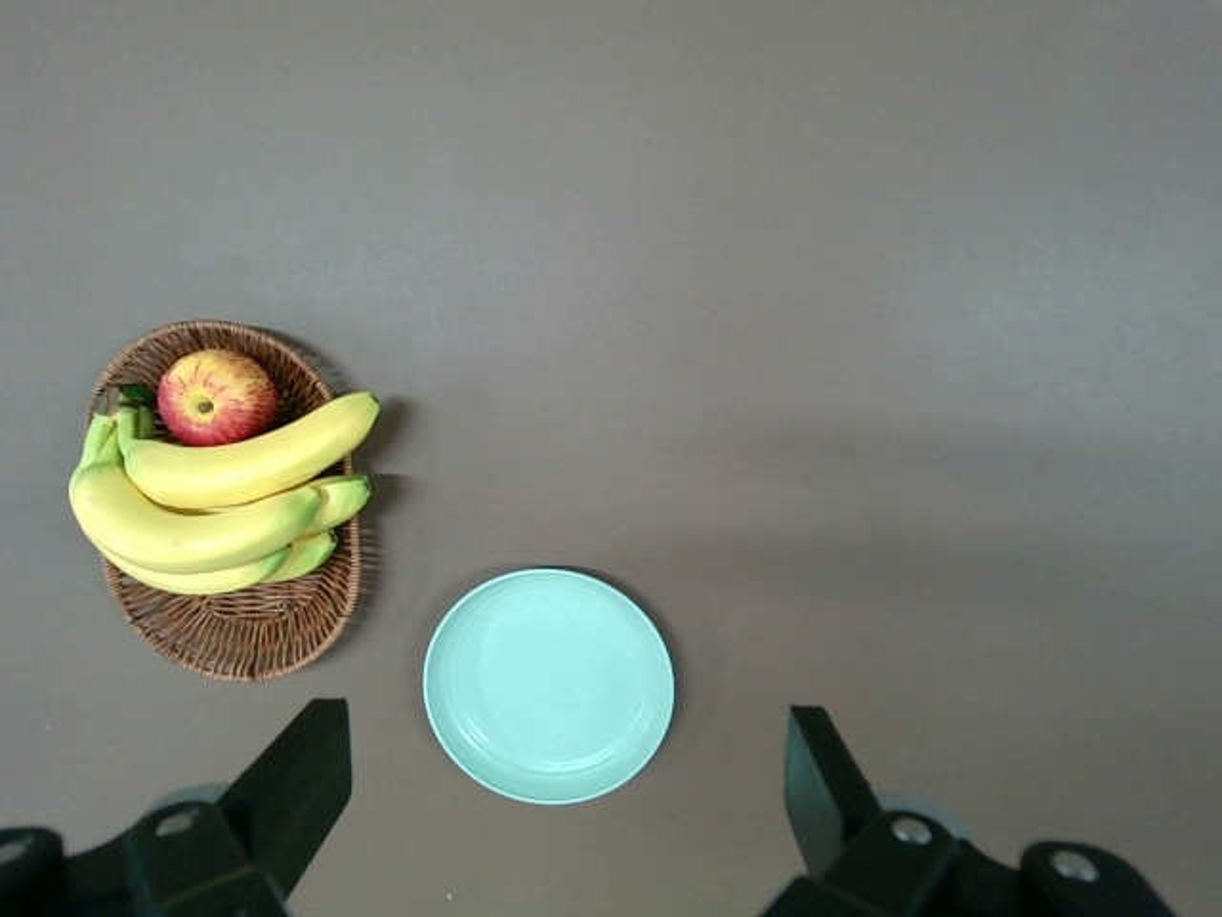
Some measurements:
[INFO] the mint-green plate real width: 19.9 centimeters
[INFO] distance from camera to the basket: 59.5 centimeters
